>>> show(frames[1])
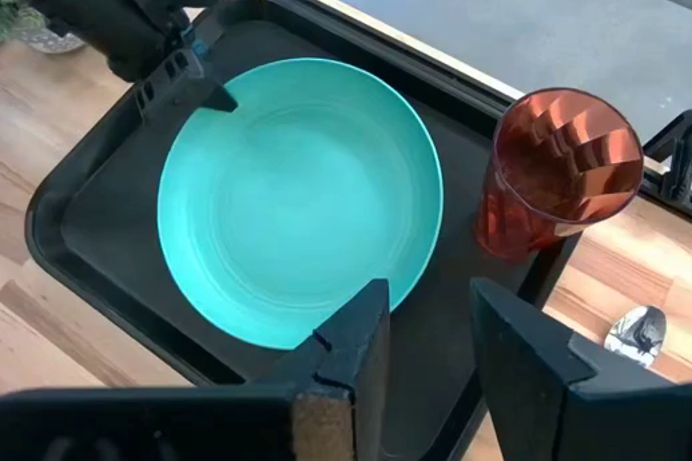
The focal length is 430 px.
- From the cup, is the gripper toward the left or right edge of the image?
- Left
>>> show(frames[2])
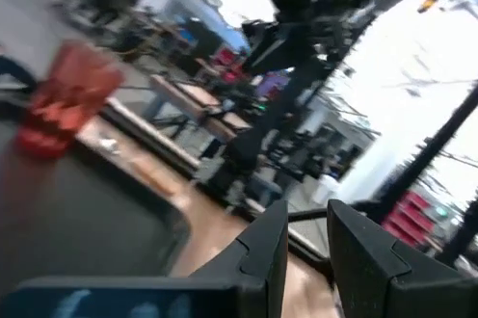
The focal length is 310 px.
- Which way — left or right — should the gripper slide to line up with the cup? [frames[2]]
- Left
